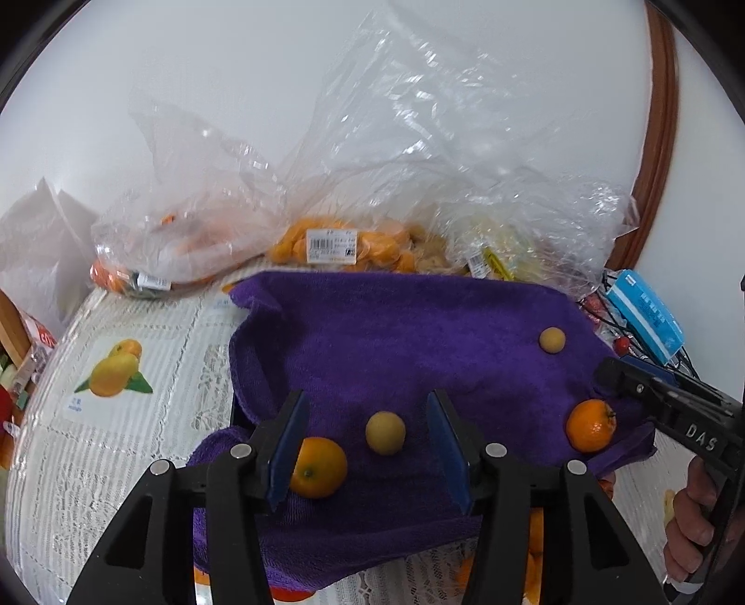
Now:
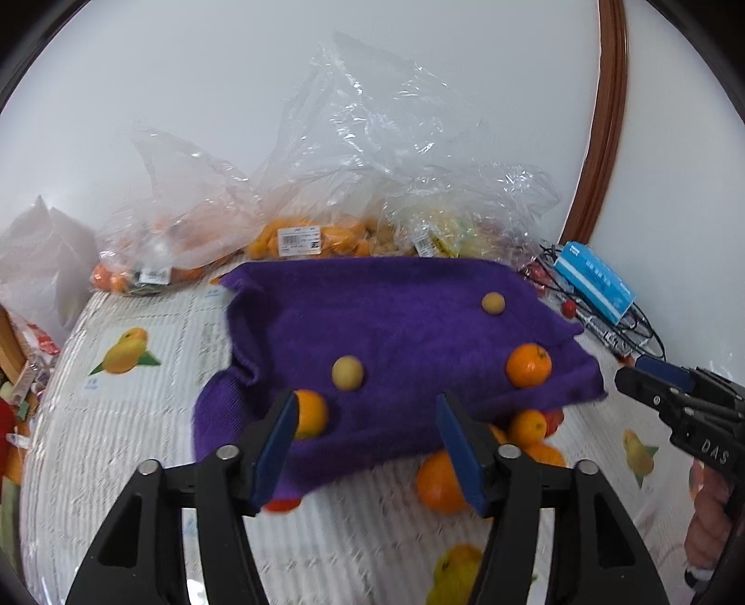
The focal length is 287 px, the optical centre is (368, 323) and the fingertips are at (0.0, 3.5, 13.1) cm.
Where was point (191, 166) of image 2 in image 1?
[199, 147]
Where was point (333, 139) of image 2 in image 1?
[387, 119]
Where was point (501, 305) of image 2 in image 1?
[561, 343]
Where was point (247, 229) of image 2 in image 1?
[267, 230]
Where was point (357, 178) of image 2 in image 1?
[408, 175]
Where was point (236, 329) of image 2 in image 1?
[243, 364]
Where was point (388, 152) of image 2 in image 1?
[464, 142]
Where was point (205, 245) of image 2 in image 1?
[214, 246]
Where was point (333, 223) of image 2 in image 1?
[374, 228]
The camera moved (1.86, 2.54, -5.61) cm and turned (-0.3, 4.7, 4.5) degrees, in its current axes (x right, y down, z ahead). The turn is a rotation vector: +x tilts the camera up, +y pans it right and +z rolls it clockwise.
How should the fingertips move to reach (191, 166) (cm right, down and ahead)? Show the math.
In image 1: (199, 147)
Lens distortion: too large to triangulate
Depth ≈ 19.7 cm
Right of the camera ≈ -16.3 cm
Down from the camera ≈ -14.4 cm
From the fingertips = (right, down, depth) − fingertips = (-16.3, -14.4, 19.7) − (0.0, 3.5, 13.1) = (-16.3, -17.9, 6.6) cm
Between the fingers? no
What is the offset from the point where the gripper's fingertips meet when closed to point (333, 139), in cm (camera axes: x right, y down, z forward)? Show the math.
In image 1: (387, 119)
Lens distortion: large, but it has little effect on this depth
Without the rotation = (387, 119) rotated by (0.3, -4.7, -4.5) degrees = (347, 117)
Shift in y = 117 − 139 = -22 px
Pixels from centre = 117 − 323 = -206 px
Depth = (focal length × move down − pixels from centre × move ahead) ÷ shift = (287 × 2.54 − (-206) × (-5.61)) ÷ (-22) = (728.98 − 1155.66) ÷ (-22) = -426.68 ÷ (-22) = 19.4 cm
Right of the camera ≈ -2.8 cm
Down from the camera ≈ -14.7 cm
From the fingertips = (right, down, depth) − fingertips = (-2.8, -14.7, 19.4) − (0.0, 3.5, 13.1) = (-2.8, -18.2, 6.3) cm
Between the fingers? no
